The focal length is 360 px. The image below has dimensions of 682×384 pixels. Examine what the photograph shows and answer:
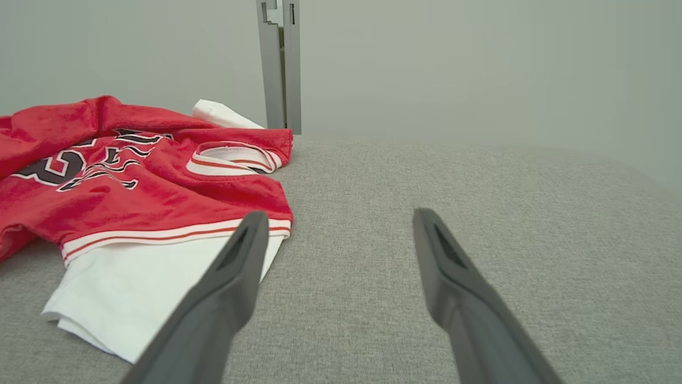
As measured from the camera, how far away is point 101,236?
0.255 metres

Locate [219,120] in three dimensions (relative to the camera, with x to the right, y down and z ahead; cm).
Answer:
(-14.1, -8.2, 41.5)

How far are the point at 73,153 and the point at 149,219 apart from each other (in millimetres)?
149

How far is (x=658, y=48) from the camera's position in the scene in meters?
0.674

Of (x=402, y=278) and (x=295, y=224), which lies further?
(x=295, y=224)

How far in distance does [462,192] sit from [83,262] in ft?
1.060

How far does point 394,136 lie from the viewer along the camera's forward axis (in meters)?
0.792

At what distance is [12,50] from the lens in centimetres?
73.2

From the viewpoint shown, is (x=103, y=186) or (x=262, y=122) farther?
(x=262, y=122)

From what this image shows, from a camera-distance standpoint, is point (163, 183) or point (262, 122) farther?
point (262, 122)

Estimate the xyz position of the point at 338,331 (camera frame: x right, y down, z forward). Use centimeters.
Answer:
(-0.2, 8.5, 22.1)

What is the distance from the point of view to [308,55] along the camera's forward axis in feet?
2.346

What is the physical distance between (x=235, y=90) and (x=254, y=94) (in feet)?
0.140

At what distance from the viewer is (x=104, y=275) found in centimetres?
23.2

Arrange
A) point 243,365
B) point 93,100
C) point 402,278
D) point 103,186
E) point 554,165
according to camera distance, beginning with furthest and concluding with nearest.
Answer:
point 554,165 > point 93,100 > point 103,186 > point 402,278 > point 243,365

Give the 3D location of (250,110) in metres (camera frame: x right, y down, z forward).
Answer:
(-0.196, -0.176, 0.777)

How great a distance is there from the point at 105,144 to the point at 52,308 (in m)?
0.219

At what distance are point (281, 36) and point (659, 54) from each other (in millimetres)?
717

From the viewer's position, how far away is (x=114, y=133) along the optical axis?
393 millimetres

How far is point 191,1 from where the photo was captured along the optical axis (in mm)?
673

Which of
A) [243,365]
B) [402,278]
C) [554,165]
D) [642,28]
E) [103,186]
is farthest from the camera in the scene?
[642,28]

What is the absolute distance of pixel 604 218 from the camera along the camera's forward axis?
0.344m

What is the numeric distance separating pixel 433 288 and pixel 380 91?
2.290ft
